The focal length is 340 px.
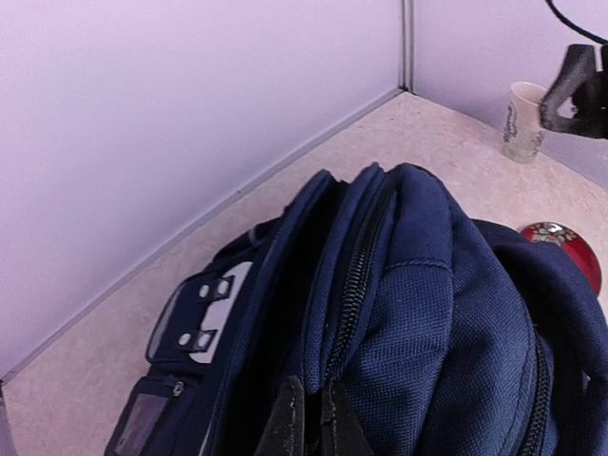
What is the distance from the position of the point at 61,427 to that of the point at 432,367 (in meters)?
0.543

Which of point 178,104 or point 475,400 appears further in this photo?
point 178,104

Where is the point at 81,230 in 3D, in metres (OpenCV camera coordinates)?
(-0.345, 0.003, 0.439)

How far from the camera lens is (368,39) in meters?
0.650

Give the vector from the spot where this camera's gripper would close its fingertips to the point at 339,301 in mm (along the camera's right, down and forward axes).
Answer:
(10, -28, 8)

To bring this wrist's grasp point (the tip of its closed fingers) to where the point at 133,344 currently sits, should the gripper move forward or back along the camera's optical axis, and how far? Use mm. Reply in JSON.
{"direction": "forward", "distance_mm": 339}

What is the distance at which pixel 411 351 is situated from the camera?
9.3 cm

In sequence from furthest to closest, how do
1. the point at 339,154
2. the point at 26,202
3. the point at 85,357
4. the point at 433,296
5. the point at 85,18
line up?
the point at 339,154
the point at 85,357
the point at 26,202
the point at 85,18
the point at 433,296

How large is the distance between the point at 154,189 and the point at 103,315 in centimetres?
22.7

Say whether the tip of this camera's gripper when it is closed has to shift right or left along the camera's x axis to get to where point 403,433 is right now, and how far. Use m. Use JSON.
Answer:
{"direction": "right", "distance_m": 0.027}

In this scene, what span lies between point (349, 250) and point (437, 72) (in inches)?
31.57

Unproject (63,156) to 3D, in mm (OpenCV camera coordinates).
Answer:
(-330, -99, 369)

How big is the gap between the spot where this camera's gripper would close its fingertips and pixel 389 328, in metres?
0.032

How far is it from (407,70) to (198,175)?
60.1 cm

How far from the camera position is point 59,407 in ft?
1.209

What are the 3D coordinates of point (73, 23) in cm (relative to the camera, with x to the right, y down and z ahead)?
(-28.5, -25.3, 28.9)

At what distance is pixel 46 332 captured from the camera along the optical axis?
459 millimetres

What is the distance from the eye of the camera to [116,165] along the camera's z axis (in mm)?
436

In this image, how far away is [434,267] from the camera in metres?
0.111

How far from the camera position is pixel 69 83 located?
1.075ft

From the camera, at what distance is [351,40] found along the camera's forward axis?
2.040 ft

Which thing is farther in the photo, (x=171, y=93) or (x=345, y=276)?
(x=171, y=93)

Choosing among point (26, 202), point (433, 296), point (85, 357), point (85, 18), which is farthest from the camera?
point (85, 357)

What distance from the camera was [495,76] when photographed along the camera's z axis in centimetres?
61.3

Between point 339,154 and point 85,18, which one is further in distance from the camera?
point 339,154

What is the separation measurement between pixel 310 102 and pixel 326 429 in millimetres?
645

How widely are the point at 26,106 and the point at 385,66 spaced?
0.740m
